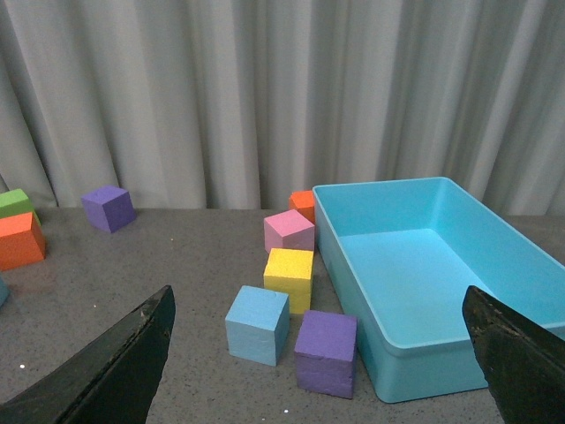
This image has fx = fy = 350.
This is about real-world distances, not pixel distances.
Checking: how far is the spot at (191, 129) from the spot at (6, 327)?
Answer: ~406 millimetres.
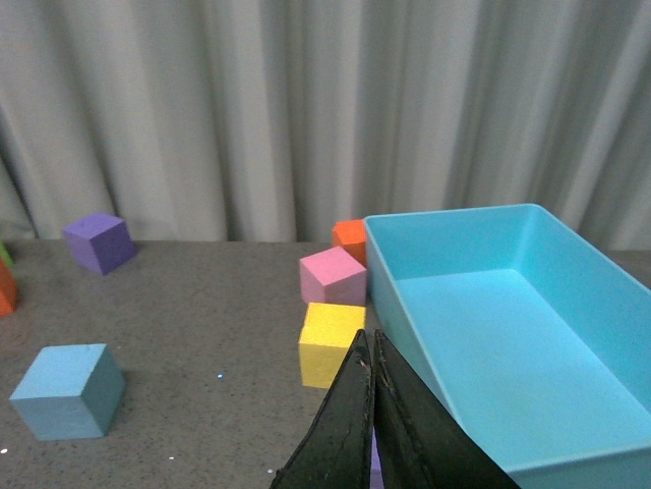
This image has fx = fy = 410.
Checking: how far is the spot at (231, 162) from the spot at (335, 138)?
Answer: ~159 millimetres.
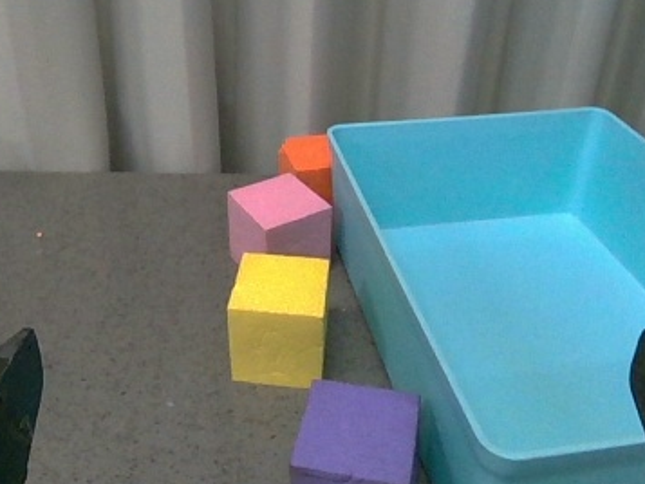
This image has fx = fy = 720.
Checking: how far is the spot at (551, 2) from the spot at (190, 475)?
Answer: ~520 millimetres.
